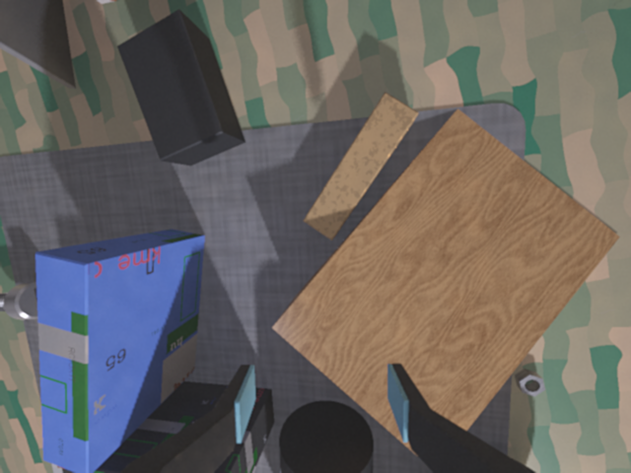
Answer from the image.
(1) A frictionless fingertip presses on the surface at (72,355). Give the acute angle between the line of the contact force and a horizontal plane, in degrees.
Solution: 90
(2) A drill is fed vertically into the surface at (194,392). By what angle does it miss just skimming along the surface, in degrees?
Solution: 0
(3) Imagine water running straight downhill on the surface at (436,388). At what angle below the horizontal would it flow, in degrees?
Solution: 16
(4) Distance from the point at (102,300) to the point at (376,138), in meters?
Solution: 0.16
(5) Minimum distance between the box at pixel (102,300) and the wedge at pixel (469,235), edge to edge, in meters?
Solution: 0.07
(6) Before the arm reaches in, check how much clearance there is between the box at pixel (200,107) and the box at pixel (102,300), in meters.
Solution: 0.05
